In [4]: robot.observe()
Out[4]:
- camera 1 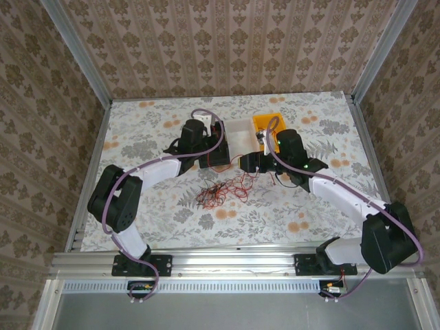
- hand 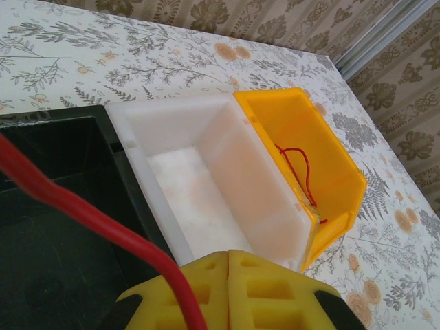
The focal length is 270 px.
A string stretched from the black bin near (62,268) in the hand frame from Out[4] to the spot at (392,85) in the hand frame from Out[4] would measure 71 centimeters.
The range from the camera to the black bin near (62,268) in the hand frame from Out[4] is 19 centimeters.
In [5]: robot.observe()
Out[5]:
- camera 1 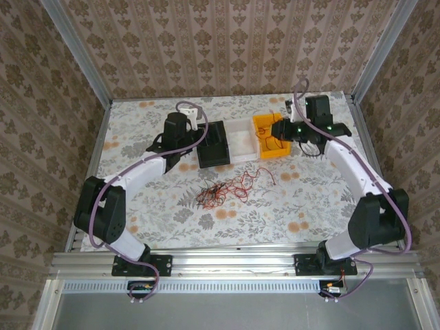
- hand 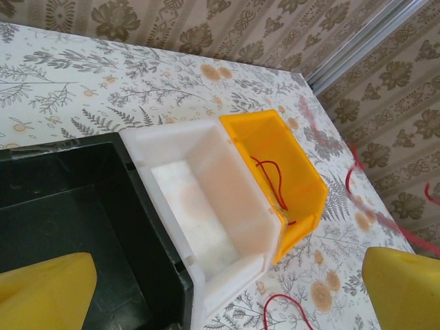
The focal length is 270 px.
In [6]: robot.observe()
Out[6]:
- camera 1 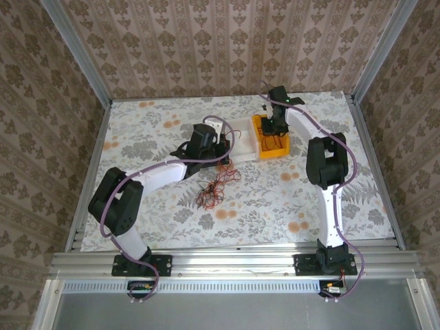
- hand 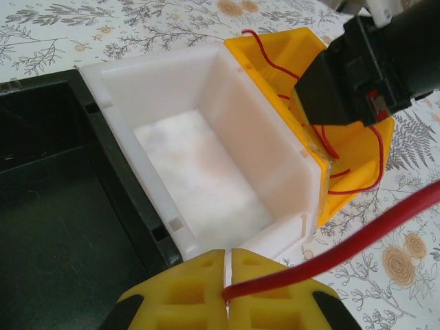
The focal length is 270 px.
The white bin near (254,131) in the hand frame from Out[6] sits 23 centimeters from the camera.
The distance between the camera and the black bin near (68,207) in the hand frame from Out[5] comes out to 25 centimeters.
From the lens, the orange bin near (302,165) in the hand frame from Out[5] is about 37 centimeters away.
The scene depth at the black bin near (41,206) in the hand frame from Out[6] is 20 centimeters.
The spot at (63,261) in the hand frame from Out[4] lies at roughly 19 centimeters from the camera.
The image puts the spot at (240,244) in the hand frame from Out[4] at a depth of 27 centimeters.
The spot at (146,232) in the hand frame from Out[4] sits 15 centimeters from the camera.
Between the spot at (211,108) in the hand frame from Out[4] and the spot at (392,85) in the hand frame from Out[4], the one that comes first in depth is the spot at (211,108) in the hand frame from Out[4].
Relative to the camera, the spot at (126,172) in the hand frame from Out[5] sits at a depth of 21 centimeters.
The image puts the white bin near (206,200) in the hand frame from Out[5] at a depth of 34 centimeters.
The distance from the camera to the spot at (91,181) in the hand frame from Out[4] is 21 centimeters.
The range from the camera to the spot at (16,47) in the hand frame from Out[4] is 26 centimeters.
